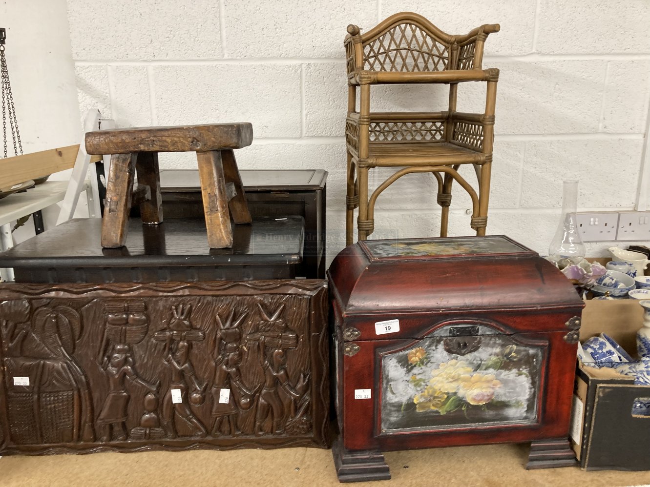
1. what length is the domed chest lid at pixel (445, 276)
(Unit: meters) Digits only.
0.48
2. What's the range from the camera to the domed chest lid at pixel (445, 276) in meters? Digits only.
1.45
